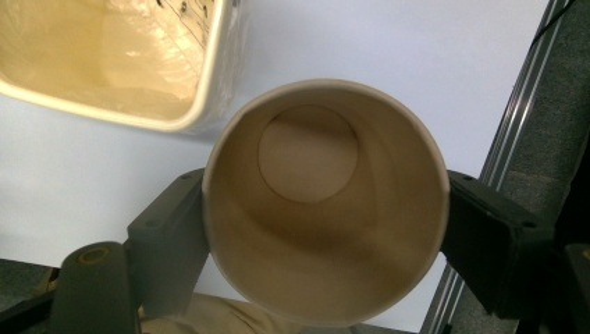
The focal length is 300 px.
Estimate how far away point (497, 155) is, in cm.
117.7
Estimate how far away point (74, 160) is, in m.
0.366
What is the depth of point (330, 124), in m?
0.169
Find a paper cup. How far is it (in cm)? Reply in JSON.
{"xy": [327, 202], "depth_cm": 17.8}
